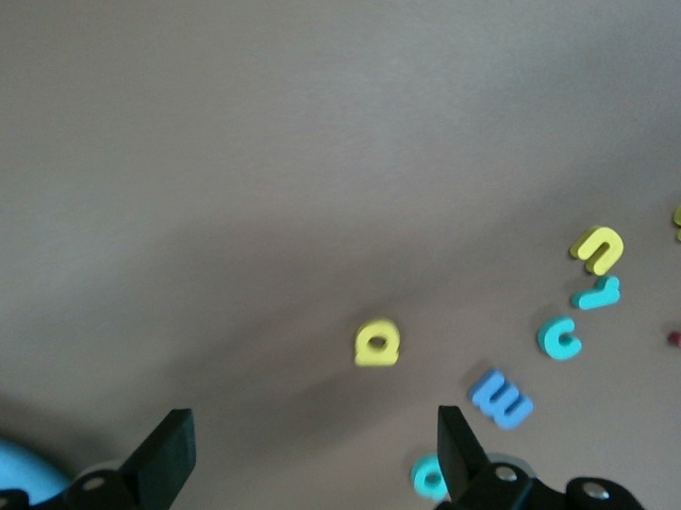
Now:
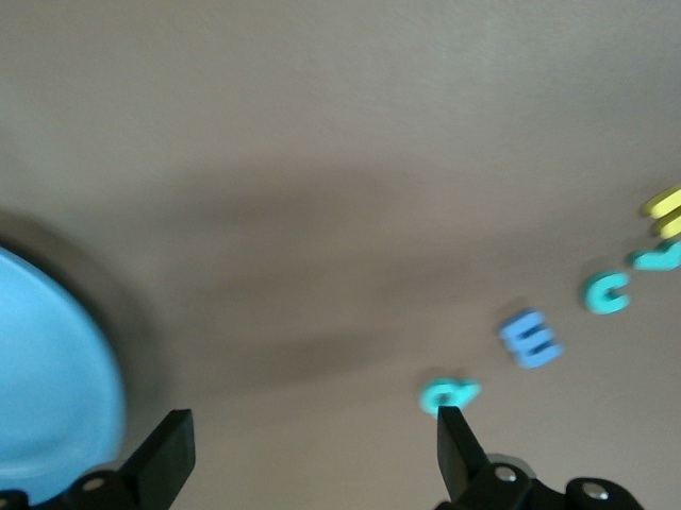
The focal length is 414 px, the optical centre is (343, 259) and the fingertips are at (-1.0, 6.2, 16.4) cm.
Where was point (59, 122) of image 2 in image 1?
out of view
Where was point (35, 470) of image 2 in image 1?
out of view
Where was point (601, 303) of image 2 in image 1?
[559, 349]
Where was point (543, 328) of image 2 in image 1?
[511, 385]
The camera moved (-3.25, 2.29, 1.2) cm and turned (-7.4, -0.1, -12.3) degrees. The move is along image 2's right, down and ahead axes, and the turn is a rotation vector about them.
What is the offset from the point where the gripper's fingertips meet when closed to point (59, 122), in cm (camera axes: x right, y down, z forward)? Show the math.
Same point in image 1: out of view, so can't triangulate
Depth ~ 20.7 cm
Right of the camera ~ -14.4 cm
Down from the camera ~ -6.9 cm
Offset = (right, down, depth) - fingertips = (-14.4, -6.9, 20.7) - (-1.0, 6.2, 16.4) = (-13.4, -13.1, 4.3) cm
Between the fingers? no
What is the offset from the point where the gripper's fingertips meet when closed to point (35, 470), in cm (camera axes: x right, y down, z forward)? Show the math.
Same point in image 1: out of view, so can't triangulate
Depth ~ 26.8 cm
Right of the camera ~ -20.2 cm
Down from the camera ~ 13.8 cm
Offset = (right, down, depth) - fingertips = (-20.2, 13.8, 26.8) - (-1.0, 6.2, 16.4) = (-19.2, 7.6, 10.4) cm
Between the fingers? no
